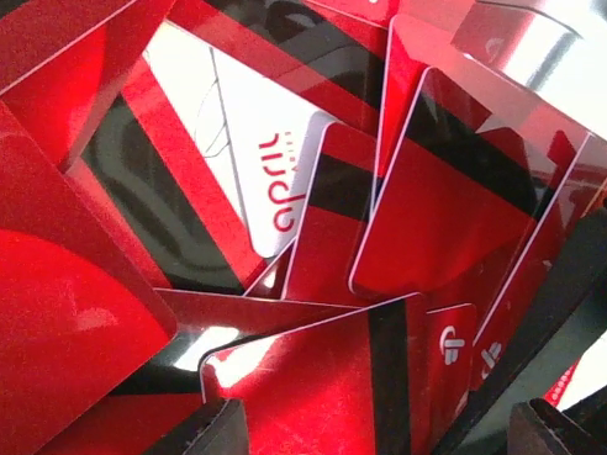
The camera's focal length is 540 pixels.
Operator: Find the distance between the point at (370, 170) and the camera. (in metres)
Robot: around 0.116 metres
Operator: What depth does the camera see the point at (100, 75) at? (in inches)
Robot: around 3.5 inches
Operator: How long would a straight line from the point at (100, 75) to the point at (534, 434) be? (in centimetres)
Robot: around 9.0 centimetres
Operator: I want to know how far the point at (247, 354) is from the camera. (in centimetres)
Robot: around 10.4 centimetres
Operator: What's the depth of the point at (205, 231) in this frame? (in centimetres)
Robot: around 10.1 centimetres
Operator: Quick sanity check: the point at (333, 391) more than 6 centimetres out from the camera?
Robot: yes
